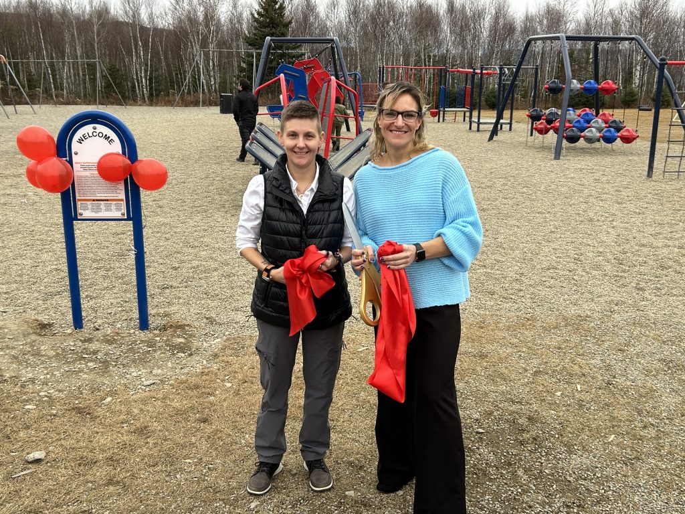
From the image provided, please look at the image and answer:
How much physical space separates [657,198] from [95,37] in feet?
129

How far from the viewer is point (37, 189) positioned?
9.45 m

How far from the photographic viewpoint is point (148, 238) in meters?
6.79

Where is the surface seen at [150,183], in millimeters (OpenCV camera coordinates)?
(-1301, -497, 3992)

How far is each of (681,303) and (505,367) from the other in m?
2.14

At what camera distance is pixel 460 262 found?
2182 millimetres

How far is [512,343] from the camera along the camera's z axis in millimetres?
4105

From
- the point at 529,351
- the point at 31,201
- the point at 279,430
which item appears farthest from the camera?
the point at 31,201

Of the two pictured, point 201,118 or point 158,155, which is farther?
point 201,118

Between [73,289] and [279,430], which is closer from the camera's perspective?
[279,430]

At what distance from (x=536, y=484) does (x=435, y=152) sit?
1.56 m

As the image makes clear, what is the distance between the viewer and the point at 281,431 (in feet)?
8.39

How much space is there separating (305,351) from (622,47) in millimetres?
45673

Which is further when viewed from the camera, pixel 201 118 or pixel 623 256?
pixel 201 118

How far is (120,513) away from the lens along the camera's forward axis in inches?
94.5

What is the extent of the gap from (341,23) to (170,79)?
53.5 feet

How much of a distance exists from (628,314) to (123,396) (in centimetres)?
373

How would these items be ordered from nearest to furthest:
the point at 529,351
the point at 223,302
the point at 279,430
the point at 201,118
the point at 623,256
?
the point at 279,430 → the point at 529,351 → the point at 223,302 → the point at 623,256 → the point at 201,118

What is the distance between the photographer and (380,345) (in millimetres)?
2162

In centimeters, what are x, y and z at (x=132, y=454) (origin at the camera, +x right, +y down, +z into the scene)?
(-100, 94, 279)

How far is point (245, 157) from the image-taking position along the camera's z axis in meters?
12.9

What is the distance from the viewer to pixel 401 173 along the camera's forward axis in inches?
86.7

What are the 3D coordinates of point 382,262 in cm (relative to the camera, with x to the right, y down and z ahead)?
(14, 2, 207)
